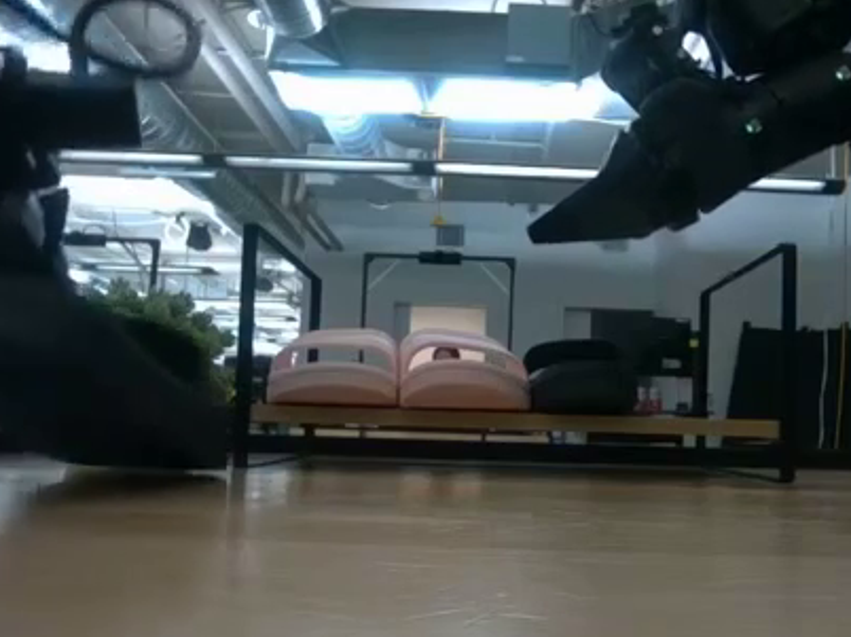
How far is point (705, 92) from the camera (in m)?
0.325
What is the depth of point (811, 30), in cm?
40.5
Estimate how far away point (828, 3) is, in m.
0.398
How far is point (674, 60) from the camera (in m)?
0.373
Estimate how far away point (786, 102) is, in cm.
38.8
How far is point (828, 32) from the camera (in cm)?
41.6
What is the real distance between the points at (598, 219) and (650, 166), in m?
0.042
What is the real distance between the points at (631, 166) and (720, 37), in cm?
11.4
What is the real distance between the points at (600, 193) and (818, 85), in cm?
13.4
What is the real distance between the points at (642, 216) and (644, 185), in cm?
2.1
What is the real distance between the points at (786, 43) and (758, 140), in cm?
6.8
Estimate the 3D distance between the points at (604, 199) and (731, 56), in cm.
12.1
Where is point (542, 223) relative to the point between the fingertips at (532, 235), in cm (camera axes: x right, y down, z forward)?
0.6, -0.6, -0.9
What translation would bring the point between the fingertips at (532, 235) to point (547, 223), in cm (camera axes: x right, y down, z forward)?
0.8, -0.6, -0.9
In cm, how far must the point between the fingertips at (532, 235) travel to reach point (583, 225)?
3.3
